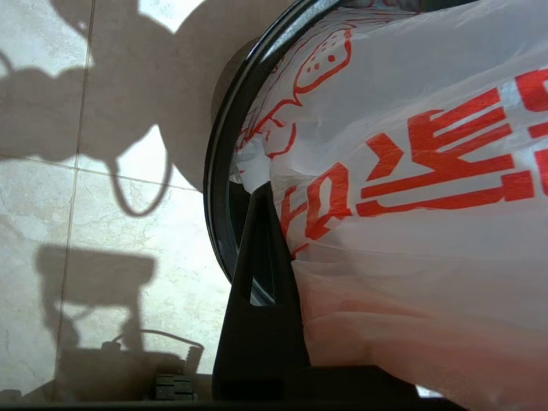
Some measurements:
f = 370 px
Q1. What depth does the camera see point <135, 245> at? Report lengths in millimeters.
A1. 483mm

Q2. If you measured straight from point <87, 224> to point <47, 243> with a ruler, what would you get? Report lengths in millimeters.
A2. 57mm

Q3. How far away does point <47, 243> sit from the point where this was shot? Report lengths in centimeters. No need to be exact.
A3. 45cm

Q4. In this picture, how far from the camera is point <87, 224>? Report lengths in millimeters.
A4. 455mm

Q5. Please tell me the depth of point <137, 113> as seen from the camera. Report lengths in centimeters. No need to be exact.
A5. 43cm

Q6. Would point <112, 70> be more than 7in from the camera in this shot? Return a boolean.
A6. true

